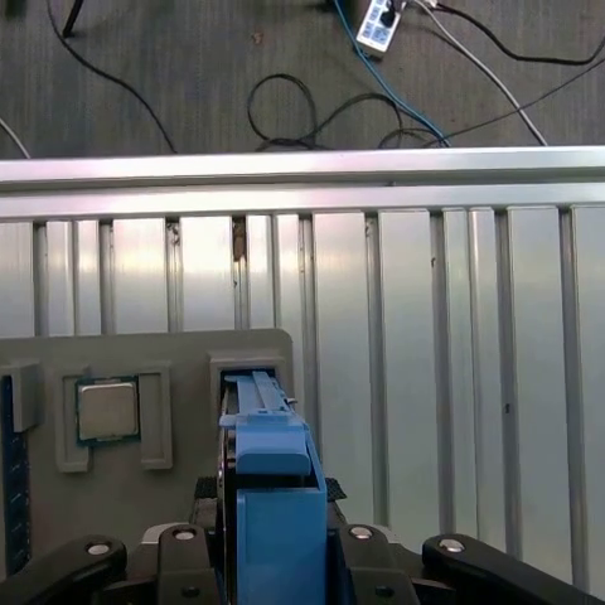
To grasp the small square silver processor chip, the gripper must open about 3.2 centimetres.
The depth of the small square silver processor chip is 28.0 centimetres.
